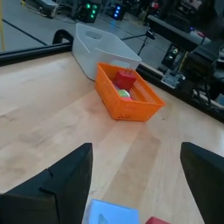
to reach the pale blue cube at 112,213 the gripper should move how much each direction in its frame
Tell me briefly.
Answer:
Travel 1.5 cm to the left, 11.6 cm down and 6.7 cm forward.
